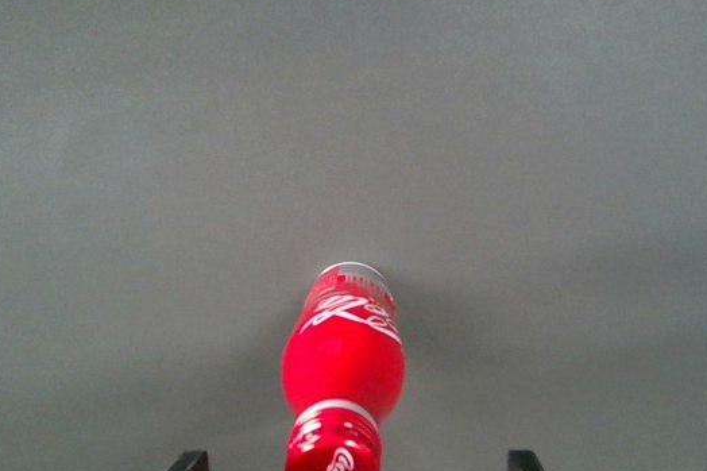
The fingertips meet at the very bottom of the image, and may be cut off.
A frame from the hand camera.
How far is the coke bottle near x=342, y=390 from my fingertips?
Roughly 1.2 inches.
